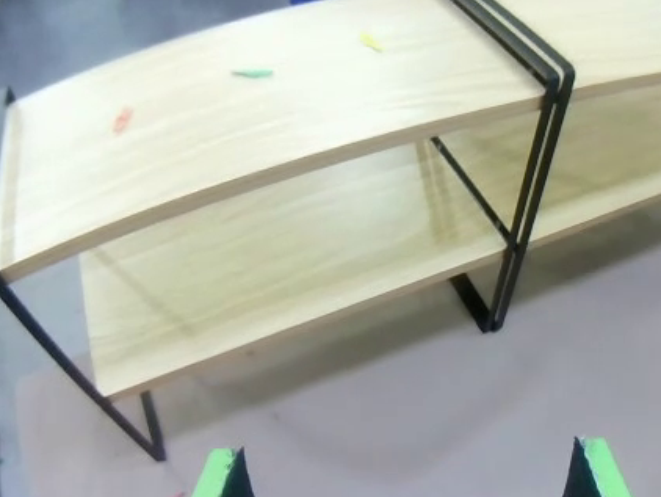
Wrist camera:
Which has the larger depth value, the spot at (x=644, y=96) or the spot at (x=585, y=452)? The spot at (x=644, y=96)
What's the distance to the spot at (x=367, y=198) from the camera position? Use centimetres. Approx. 57.8 centimeters
How far away from the viewer does the spot at (x=378, y=36) sit? Use centimetres. Approx. 43.8 centimeters
